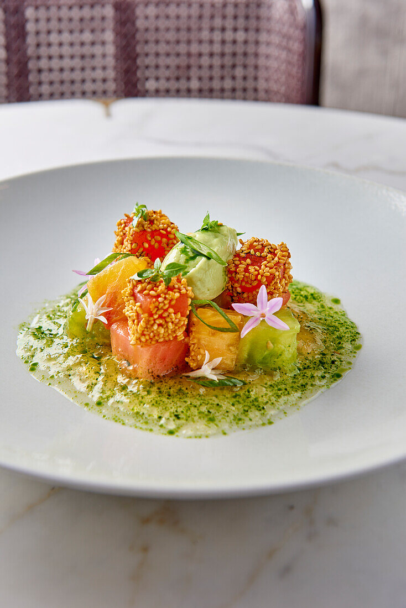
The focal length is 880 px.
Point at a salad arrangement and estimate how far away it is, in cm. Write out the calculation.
Position in the image: (190, 330)
Endpoints: (22, 328), (358, 335)
Size in the image = √((358 - 22)² + (335 - 328)²) = 336 px
Real size ≈ 14.7 cm
Depth = focal length · real size / size in the image = 880 · 14.7 / 336 = 38.5 cm
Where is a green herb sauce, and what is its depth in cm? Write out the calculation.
Position in the image: (180, 393)
Endpoints: (36, 378), (350, 366)
Size in the image = √((350 - 36)² + (378 - 366)²) = 314 px
Real size ≈ 13.6 cm
Depth = focal length · real size / size in the image = 880 · 13.6 / 314 = 38.1 cm
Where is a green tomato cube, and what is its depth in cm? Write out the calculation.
Position in the image: (270, 344)
Endpoints: (239, 364), (299, 325)
Size in the image = √((299 - 239)² + (364 - 325)²) = 72 px
Real size ≈ 3.2 cm
Depth = focal length · real size / size in the image = 880 · 3.2 / 72 = 39.1 cm
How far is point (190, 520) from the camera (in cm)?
31.3
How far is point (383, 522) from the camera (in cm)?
31.3
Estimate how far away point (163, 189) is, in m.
0.527
